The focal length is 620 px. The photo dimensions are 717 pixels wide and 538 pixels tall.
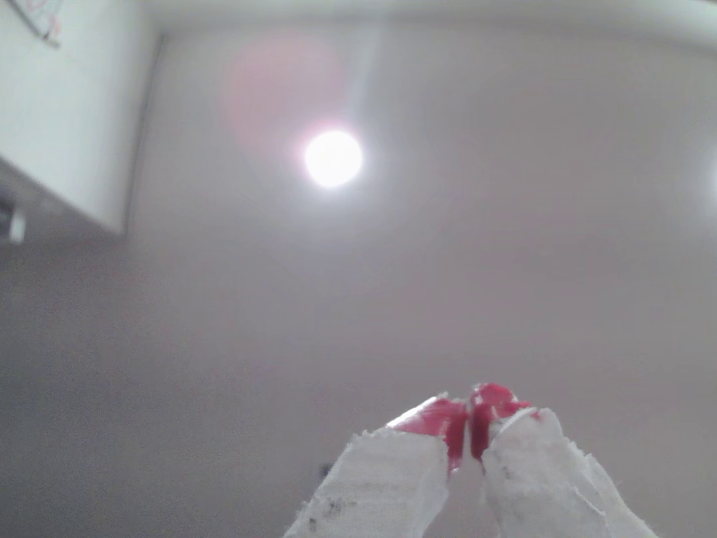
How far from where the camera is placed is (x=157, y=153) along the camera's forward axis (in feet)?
2.00

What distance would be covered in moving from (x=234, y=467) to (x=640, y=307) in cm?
42.9

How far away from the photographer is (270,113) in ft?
1.99

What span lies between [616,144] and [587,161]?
0.131 ft

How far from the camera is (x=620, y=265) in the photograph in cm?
56.0

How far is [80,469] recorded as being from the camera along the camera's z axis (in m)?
0.58

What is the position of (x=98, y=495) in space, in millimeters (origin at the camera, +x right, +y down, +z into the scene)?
(-295, 246, 573)

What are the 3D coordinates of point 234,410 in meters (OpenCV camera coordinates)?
(-0.123, 0.136, 0.572)

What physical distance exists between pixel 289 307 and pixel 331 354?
6.0 centimetres

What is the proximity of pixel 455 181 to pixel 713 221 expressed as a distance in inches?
11.14

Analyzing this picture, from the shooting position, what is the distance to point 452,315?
0.57 metres

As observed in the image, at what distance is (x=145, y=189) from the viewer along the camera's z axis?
1.989ft

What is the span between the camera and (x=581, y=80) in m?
0.59

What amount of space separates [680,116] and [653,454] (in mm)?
364

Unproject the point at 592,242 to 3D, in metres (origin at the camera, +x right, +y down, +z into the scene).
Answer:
(0.226, -0.026, 0.565)

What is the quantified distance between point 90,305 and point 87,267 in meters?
0.04

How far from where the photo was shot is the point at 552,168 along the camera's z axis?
57.7 cm

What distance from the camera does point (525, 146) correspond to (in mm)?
582
